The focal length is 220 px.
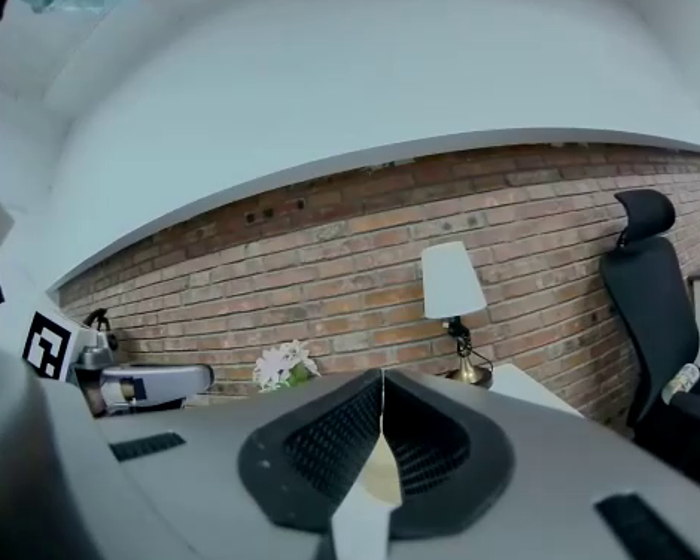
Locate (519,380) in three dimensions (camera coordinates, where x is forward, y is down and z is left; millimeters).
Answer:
(461, 273, -426)

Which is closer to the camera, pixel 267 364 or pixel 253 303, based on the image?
pixel 267 364

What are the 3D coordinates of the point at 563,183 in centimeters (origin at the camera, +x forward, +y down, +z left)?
(55.3, -34.1, -77.4)

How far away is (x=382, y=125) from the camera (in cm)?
54.3

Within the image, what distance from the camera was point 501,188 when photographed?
60.6 cm

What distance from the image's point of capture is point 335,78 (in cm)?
57.3

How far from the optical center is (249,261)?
772 mm

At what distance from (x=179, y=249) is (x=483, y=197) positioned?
3.906 ft

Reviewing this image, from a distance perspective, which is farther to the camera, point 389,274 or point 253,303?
point 253,303

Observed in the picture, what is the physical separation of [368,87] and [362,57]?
0.538ft

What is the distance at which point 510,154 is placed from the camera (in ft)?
1.96

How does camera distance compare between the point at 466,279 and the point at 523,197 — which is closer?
the point at 466,279

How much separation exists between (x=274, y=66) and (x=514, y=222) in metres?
1.03

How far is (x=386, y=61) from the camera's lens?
21.45 inches

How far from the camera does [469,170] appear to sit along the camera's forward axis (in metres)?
0.63

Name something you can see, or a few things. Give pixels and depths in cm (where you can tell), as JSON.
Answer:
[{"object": "lamp", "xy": [455, 282], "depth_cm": 49.5}, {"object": "black office chair", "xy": [656, 319]}]

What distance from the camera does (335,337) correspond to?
0.70 m

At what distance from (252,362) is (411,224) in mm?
720
